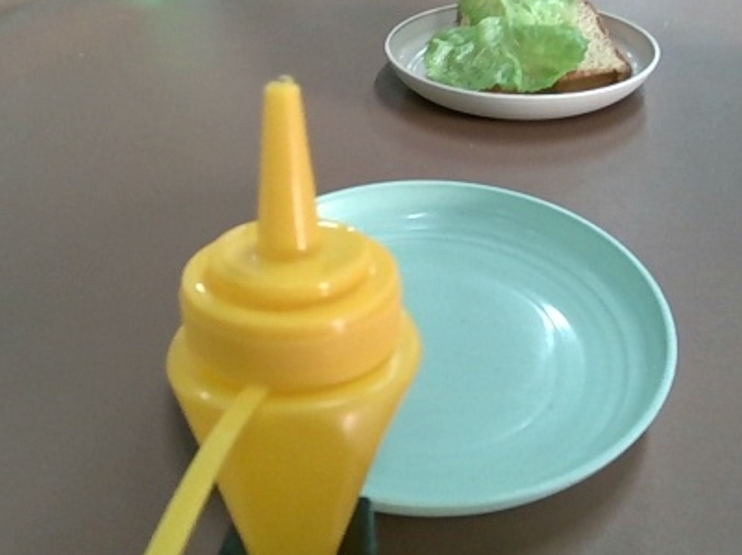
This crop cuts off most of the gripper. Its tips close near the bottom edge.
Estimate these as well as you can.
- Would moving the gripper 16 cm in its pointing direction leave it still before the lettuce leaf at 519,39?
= Yes.
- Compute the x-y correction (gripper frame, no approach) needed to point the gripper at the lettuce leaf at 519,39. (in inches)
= 5.0 to the right, 7.3 up
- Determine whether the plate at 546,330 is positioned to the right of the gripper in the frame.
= Yes.
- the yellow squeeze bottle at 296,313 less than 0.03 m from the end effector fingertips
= No.
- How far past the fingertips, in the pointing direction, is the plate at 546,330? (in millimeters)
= 153
